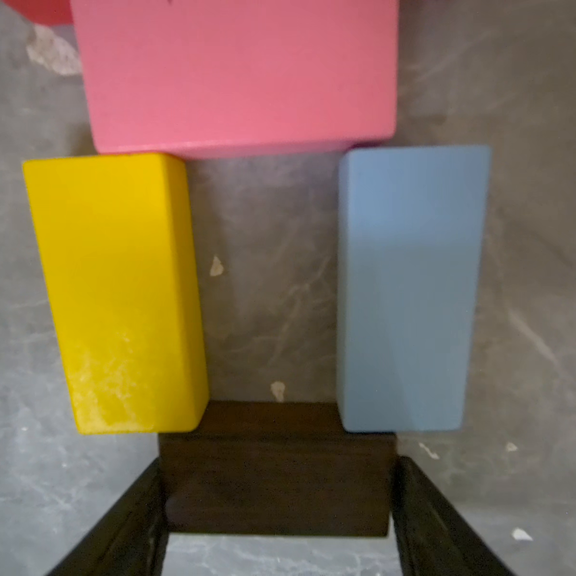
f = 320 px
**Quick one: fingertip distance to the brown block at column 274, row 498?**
It's 12 mm.

